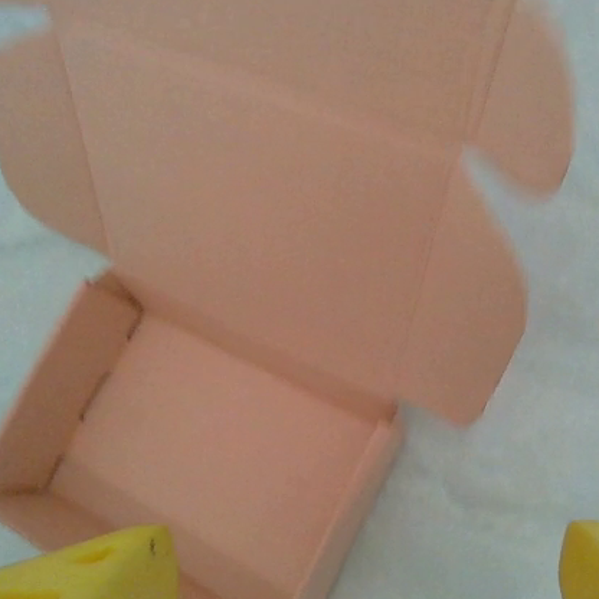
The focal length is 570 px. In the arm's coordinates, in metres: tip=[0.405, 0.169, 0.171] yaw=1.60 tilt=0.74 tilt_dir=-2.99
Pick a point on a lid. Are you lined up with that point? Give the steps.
Lid: at (265, 209)
Spot straight below the gripper: (409, 520)
Offset right in the picture ≈ -0.038 m
Offset up in the picture ≈ 0.099 m
Picture right, in the arm's axes = (cos(yaw), sin(yaw)) = (cos(1.60), sin(1.60)) = (-0.029, 1.000)
Picture up, in the arm's axes = (-sin(yaw), cos(yaw)) = (-1.000, -0.029)
Move = offset right × picture right + offset up × picture up = -0.038 × (-0.029, 1.000) + 0.099 × (-1.000, -0.029) = (-0.098, -0.041) m
New position = tip + move = (0.405, 0.169) + (-0.098, -0.041) = (0.307, 0.128) m
Length of the move = √((-0.098)² + (-0.041)²) = 0.106 m
Lined up (within 0.02 m)? 0.106 ≥ 0.02, so no
